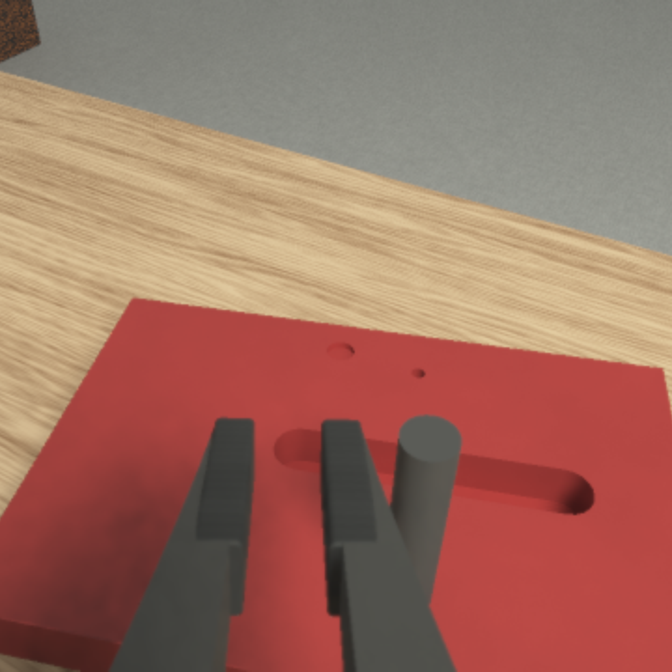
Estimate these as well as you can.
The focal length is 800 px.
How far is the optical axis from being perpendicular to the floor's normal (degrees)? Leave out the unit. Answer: 41
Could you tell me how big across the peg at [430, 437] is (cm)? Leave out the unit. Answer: 1.5
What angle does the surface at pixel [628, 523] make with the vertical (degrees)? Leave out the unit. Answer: 90
